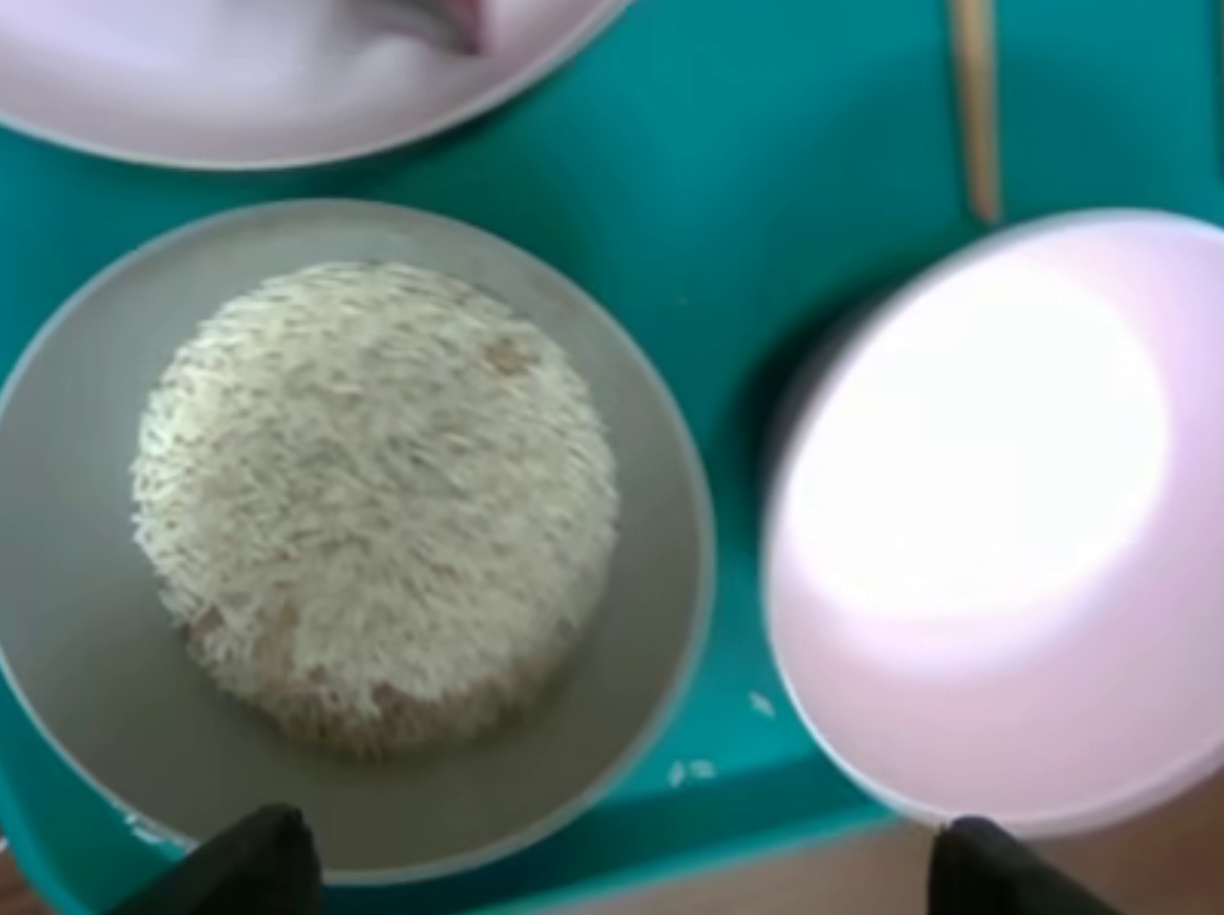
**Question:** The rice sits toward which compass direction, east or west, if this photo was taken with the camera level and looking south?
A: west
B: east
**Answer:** B

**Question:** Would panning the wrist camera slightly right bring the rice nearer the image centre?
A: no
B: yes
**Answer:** A

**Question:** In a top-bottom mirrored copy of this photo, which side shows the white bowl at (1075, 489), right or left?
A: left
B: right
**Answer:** B

